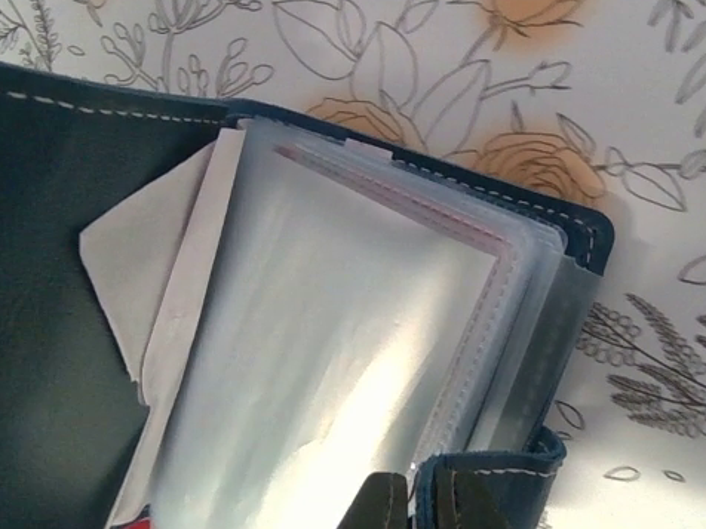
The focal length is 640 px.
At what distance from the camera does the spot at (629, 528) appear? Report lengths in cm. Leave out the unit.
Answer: 11.3
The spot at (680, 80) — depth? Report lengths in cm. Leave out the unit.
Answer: 10.4
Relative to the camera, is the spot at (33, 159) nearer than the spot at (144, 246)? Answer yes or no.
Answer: yes
